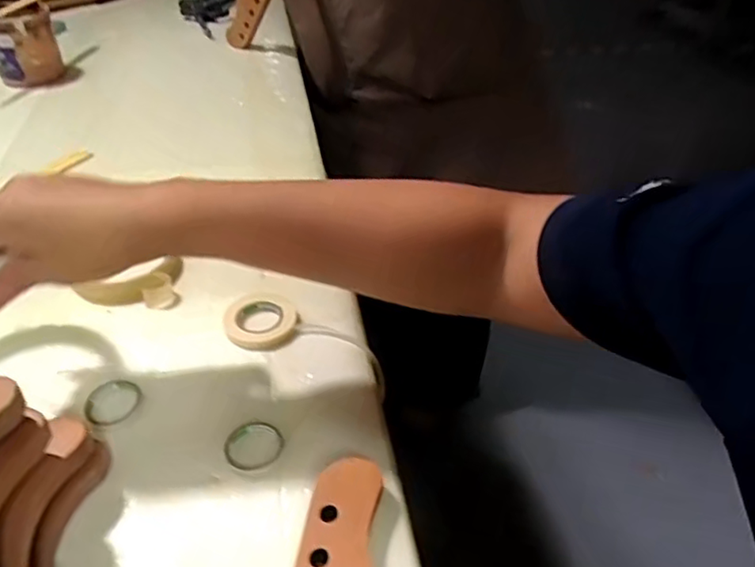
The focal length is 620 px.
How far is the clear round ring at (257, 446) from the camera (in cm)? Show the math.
Endpoints: (223, 446), (283, 446)
True size ≈ 3.6 cm
Size in the image = 283 - 223 = 60 px
Depth = focal length × true size / size in the image = 620 × 3.6 / 60 = 37.2 cm
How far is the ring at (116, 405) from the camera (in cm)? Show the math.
Endpoints: (85, 402), (138, 402)
True size ≈ 3.4 cm
Size in the image = 138 - 85 = 53 px
Depth = focal length × true size / size in the image = 620 × 3.4 / 53 = 39.8 cm
